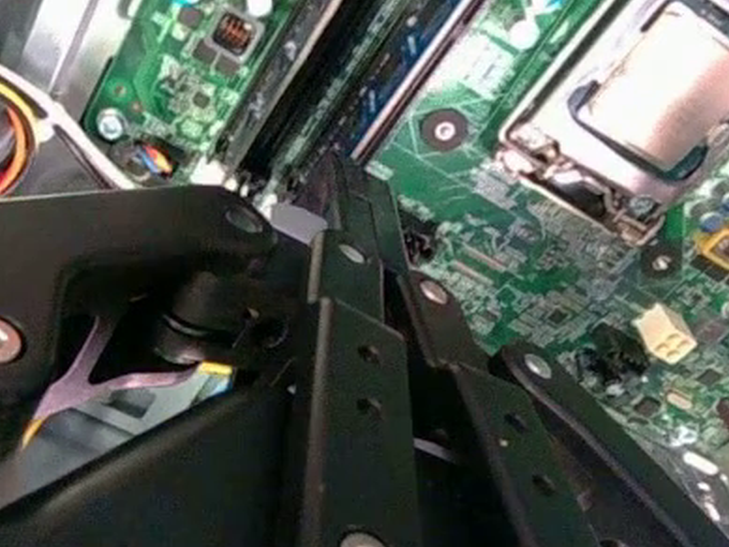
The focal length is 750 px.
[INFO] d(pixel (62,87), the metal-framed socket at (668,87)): 15 cm
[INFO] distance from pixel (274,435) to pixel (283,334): 3 cm
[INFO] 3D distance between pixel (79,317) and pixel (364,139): 11 cm
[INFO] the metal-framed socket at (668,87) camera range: 18 cm
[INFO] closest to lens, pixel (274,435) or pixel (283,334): pixel (274,435)
